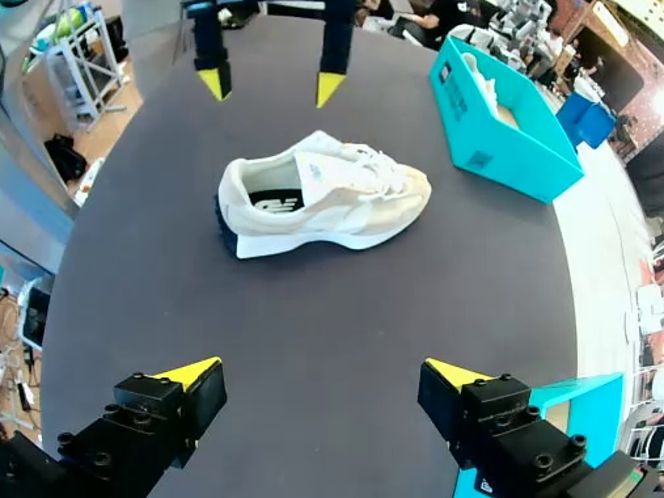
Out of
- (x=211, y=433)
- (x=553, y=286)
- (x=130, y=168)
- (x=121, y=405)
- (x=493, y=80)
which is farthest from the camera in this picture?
(x=493, y=80)

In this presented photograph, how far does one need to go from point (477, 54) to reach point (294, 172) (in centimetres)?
64.5

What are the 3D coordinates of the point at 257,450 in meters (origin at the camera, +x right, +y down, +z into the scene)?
(-0.086, 0.233, 0.250)

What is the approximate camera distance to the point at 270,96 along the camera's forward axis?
469 millimetres

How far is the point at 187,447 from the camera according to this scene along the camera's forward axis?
64 millimetres

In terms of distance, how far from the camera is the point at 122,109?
4.311 feet

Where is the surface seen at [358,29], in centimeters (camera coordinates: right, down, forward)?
(9.1, -72.0, 68.9)

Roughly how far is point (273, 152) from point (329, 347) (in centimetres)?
30.2

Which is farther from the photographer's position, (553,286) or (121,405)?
(553,286)

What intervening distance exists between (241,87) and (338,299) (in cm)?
45.6

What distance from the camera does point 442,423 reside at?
8.1 centimetres

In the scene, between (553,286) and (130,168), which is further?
(553,286)

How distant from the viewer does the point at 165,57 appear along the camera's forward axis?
0.632 meters

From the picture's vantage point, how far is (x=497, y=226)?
17.57 inches

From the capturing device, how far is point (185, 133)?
40.3 cm

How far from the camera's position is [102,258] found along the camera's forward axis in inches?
11.66

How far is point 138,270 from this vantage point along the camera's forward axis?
11.93 inches

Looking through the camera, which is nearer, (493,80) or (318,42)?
(493,80)

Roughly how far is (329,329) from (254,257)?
0.130m

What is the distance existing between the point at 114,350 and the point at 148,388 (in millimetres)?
308

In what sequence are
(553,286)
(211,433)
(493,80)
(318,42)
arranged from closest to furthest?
1. (211,433)
2. (553,286)
3. (493,80)
4. (318,42)

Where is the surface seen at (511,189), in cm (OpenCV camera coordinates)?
(39.1, -13.4, 50.1)

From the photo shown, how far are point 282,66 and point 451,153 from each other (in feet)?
1.361
